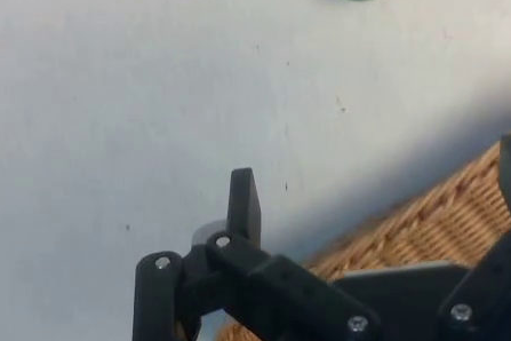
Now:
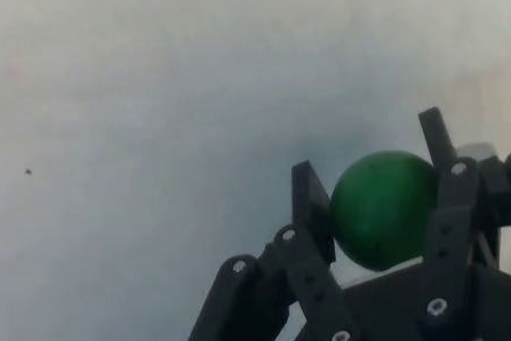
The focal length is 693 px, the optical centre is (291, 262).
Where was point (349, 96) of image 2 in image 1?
out of view
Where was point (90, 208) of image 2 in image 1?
out of view
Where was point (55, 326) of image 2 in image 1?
[10, 125]
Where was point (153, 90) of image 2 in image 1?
out of view
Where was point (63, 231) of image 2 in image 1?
[48, 19]
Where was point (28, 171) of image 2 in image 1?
out of view
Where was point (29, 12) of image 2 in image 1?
out of view
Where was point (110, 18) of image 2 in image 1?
out of view
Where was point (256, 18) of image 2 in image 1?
out of view
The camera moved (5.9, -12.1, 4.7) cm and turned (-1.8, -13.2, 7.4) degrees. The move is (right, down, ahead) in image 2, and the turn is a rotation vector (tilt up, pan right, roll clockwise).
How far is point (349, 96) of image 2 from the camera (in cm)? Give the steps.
In image 1: out of view, so can't triangulate
Depth by eye ≈ 30.3 cm
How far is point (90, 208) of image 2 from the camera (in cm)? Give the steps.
In image 1: out of view, so can't triangulate
Depth by eye ≈ 35.6 cm
